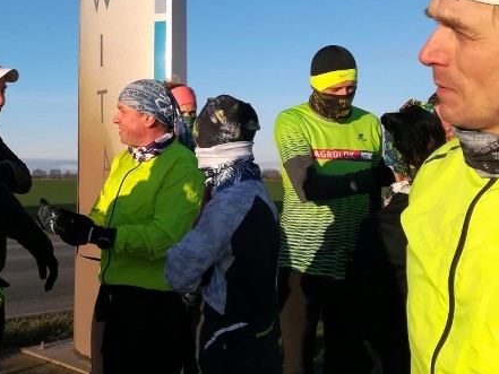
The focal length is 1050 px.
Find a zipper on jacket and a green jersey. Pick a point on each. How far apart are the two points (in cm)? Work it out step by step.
Zipper on jacket: pixel (110, 219), depth ≈ 385.4 cm
Green jersey: pixel (324, 212), depth ≈ 432.9 cm
Offset in the image plane ≈ 88.5 cm
Depth offset = 432.9 - 385.4 = 47.5 cm
Straight-line distance = √(offset in the image plane² + depth offset²) = √(88.5² + 47.5²) = 100.4 cm
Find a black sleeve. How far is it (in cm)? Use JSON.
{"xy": [1, 205], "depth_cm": 392.2}
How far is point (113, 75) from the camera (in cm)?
491.9
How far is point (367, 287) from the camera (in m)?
3.426
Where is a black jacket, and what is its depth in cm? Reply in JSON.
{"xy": [0, 199], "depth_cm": 392.7}
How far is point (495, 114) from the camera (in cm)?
223.5
